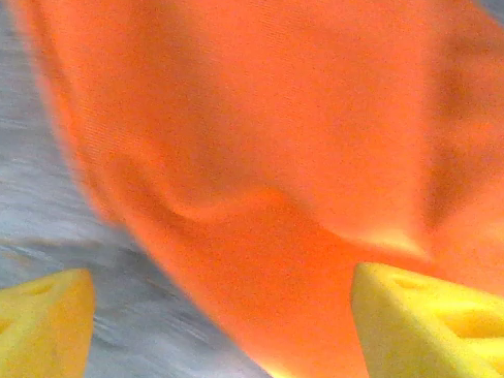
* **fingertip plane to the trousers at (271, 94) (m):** 0.109
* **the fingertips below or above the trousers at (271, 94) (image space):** below
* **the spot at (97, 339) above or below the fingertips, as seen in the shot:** below
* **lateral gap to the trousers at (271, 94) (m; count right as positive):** 0.024
